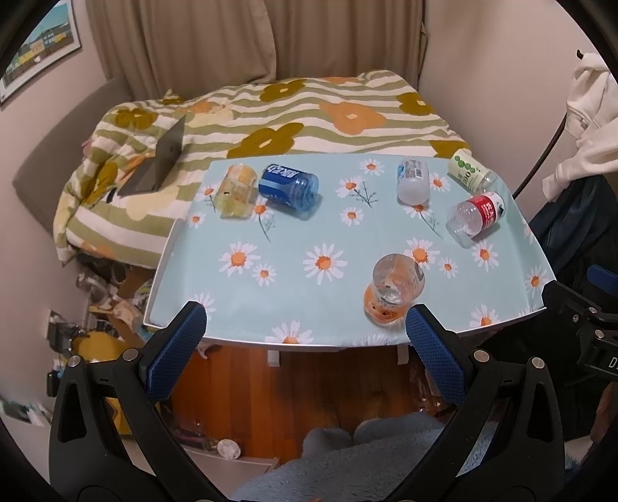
Looking at this photo, what's the depth of the spot at x=280, y=402 (millimeters)? Just the number. 813
Would you say the spot at x=305, y=428 lies more than 500 millimeters from where the camera is? (Y/N) Y
How far back from the lens is the daisy-print counter at x=294, y=239 (millimeters)? Just the number. 378
Can you see whether the spot at x=433, y=307 or the spot at x=280, y=130 is farther from the camera? spot at x=280, y=130
